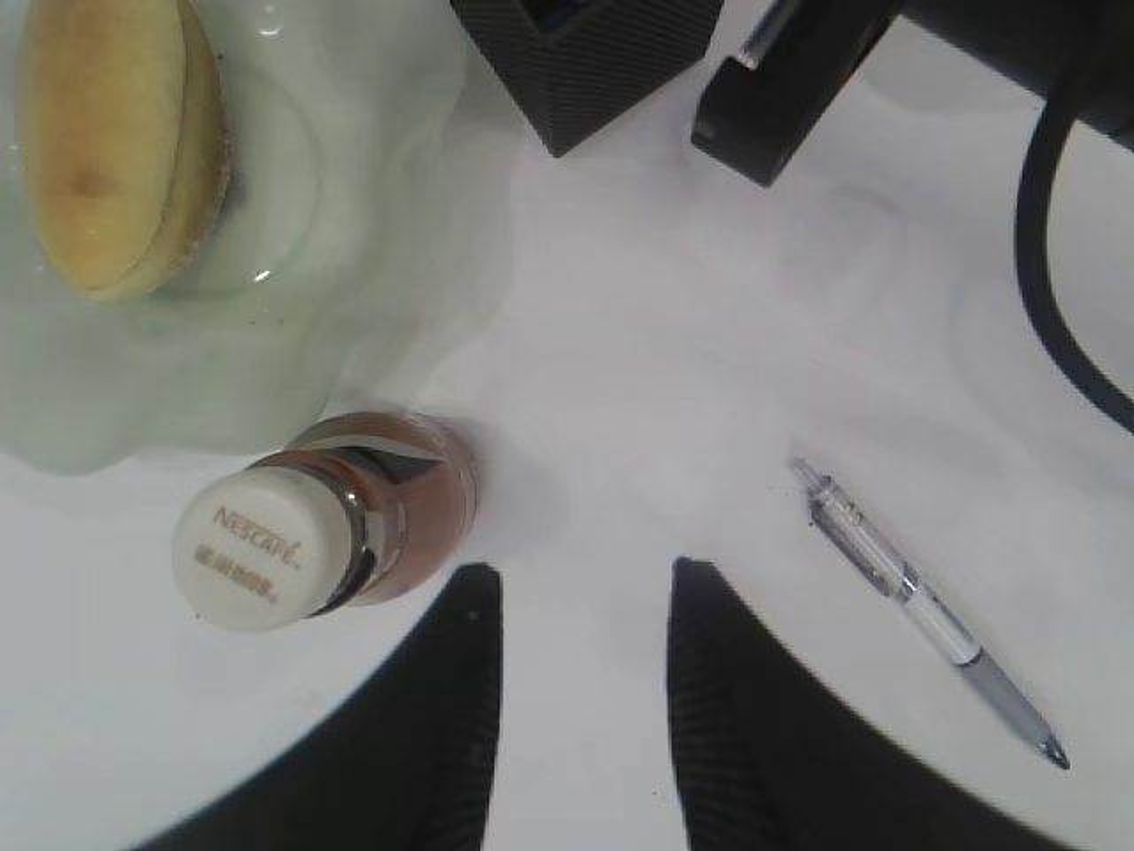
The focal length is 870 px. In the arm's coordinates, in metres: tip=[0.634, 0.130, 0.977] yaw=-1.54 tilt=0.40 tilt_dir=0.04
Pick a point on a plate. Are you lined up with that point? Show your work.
Plate: pixel (222, 362)
Where the gripper would land: (578, 497)
Offset right in the image ≈ -0.132 m
Offset up in the image ≈ 0.049 m
Image right, in the arm's axes = (cos(yaw), sin(yaw)) = (cos(-1.54), sin(-1.54)) = (0.031, -1.000)
Image up, in the arm's axes = (-sin(yaw), cos(yaw)) = (1.000, 0.031)
Move = offset right × image right + offset up × image up = -0.132 × (0.031, -1.000) + 0.049 × (1.000, 0.031) = (0.045, 0.134) m
New position = tip + move = (0.634, 0.130) + (0.045, 0.134) = (0.679, 0.264) m
Distance to move = √(0.045² + 0.134²) = 0.141 m
Lined up (within 0.02 m)? 0.141 ≥ 0.02, so no
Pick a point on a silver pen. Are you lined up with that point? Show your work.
Silver pen: pixel (837, 515)
Where the gripper would land: (578, 497)
Offset right in the image ≈ 0.097 m
Offset up in the image ≈ -0.005 m
Image right, in the arm's axes = (cos(yaw), sin(yaw)) = (cos(-1.54), sin(-1.54)) = (0.031, -1.000)
Image up, in the arm's axes = (-sin(yaw), cos(yaw)) = (1.000, 0.031)
Move = offset right × image right + offset up × image up = 0.097 × (0.031, -1.000) + (-0.005) × (1.000, 0.031) = (-0.002, -0.097) m
New position = tip + move = (0.634, 0.130) + (-0.002, -0.097) = (0.632, 0.033) m
Distance to move = √((-0.002)² + (-0.097)²) = 0.097 m
Lined up (within 0.02 m)? 0.097 ≥ 0.02, so no
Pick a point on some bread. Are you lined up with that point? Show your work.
Bread: pixel (124, 133)
Where the gripper would land: (578, 497)
Offset right in the image ≈ -0.141 m
Offset up in the image ≈ 0.116 m
Image right, in the arm's axes = (cos(yaw), sin(yaw)) = (cos(-1.54), sin(-1.54)) = (0.031, -1.000)
Image up, in the arm's axes = (-sin(yaw), cos(yaw)) = (1.000, 0.031)
Move = offset right × image right + offset up × image up = -0.141 × (0.031, -1.000) + 0.116 × (1.000, 0.031) = (0.112, 0.145) m
New position = tip + move = (0.634, 0.130) + (0.112, 0.145) = (0.746, 0.275) m
Distance to move = √(0.112² + 0.145²) = 0.183 m
Lined up (within 0.02 m)? 0.183 ≥ 0.02, so no
